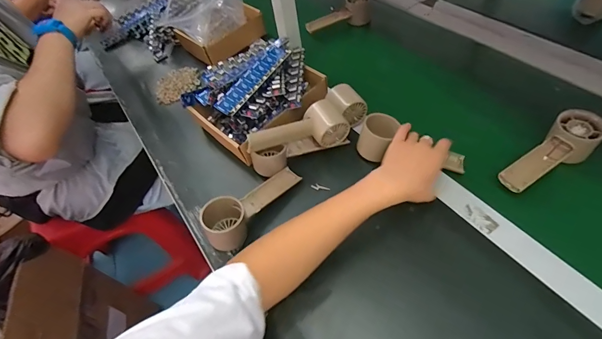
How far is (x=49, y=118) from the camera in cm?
49.8

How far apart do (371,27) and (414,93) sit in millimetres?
189

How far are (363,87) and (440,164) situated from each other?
352 mm

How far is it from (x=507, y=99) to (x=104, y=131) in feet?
3.011

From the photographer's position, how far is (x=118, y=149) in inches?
33.00

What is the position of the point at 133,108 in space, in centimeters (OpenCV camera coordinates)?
(-35.4, -13.1, 70.8)

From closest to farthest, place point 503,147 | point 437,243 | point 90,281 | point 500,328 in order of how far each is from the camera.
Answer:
point 500,328 < point 437,243 < point 503,147 < point 90,281

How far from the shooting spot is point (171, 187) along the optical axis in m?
0.566

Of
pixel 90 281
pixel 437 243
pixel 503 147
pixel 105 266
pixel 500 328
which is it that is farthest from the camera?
pixel 105 266

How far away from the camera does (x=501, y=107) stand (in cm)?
67.3

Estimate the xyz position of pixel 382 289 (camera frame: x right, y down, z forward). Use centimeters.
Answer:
(10.1, 14.7, 42.0)

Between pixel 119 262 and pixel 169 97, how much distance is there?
0.978 metres

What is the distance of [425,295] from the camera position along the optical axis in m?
0.407

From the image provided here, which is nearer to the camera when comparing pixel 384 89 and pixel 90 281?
pixel 384 89

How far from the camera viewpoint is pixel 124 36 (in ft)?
2.952

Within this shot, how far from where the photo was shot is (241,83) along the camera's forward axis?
52.8 centimetres

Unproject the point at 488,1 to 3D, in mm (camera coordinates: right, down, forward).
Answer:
(588, -527, 1011)

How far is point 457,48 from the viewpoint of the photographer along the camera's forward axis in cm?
69.9

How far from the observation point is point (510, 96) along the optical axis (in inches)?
26.08

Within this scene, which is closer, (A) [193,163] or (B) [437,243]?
(B) [437,243]

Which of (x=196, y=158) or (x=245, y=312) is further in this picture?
(x=196, y=158)

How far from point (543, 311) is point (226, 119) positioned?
20.94 inches

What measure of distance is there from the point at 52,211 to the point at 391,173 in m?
0.807
